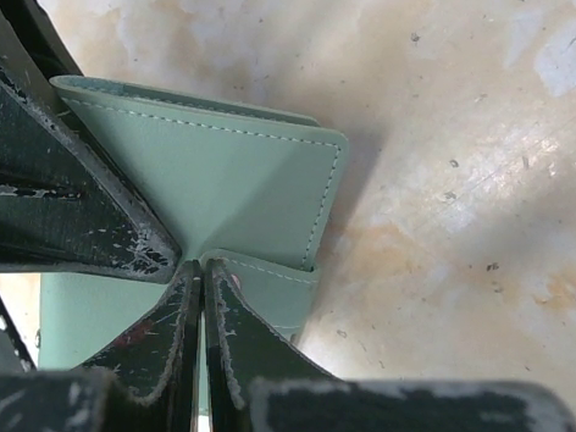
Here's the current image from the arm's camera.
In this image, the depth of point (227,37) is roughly 18 cm.
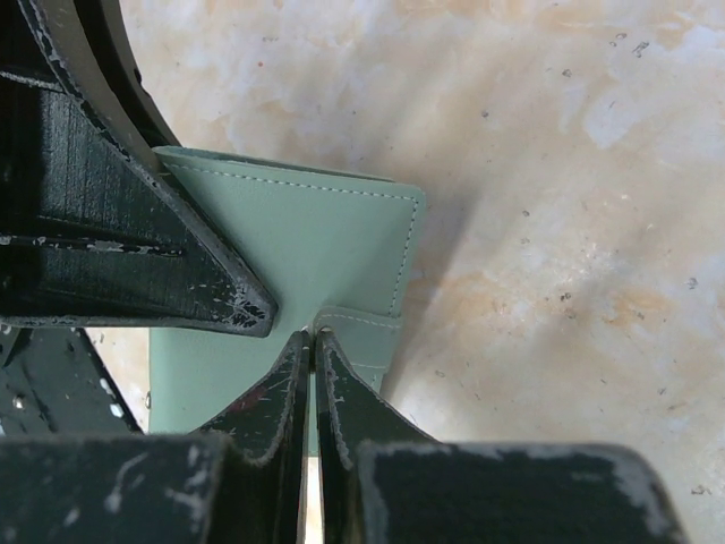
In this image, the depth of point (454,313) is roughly 17 cm.
